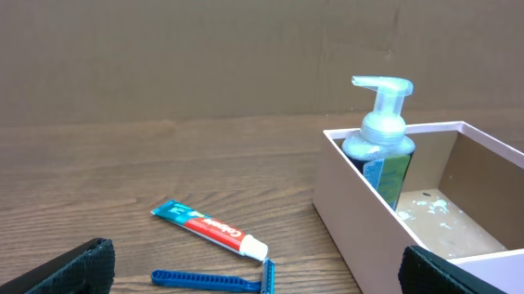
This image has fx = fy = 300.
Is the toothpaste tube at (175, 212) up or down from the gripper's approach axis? down
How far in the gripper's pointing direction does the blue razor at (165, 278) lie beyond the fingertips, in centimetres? about 12.3 cm
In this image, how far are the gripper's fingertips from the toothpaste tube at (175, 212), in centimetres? about 27.1 cm
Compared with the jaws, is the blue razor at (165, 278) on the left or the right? left
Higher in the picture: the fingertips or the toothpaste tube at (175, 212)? the toothpaste tube at (175, 212)
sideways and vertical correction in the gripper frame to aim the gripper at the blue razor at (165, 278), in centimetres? left 8.2 cm, down 15.4 cm
